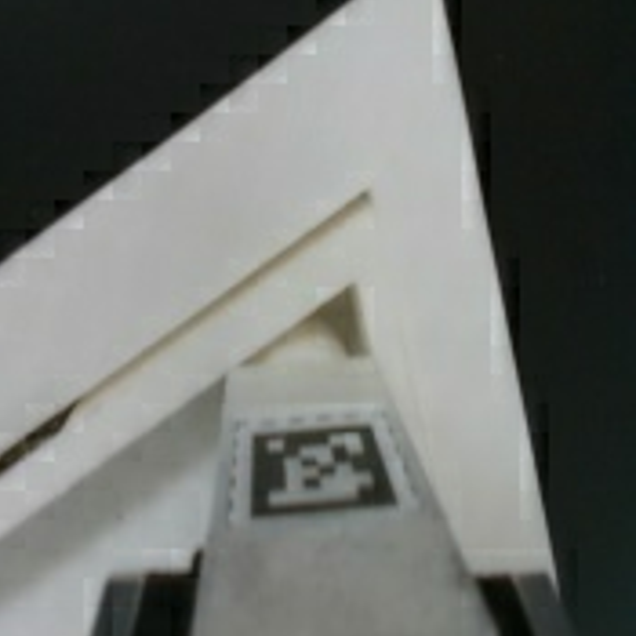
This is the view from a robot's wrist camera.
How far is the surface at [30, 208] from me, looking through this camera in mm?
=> Roughly 138 millimetres.
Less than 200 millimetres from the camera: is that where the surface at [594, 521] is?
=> Yep.
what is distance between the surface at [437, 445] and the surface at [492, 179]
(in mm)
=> Roughly 43 millimetres.
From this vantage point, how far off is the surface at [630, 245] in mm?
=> Roughly 144 millimetres.
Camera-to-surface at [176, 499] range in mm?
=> Roughly 147 millimetres.
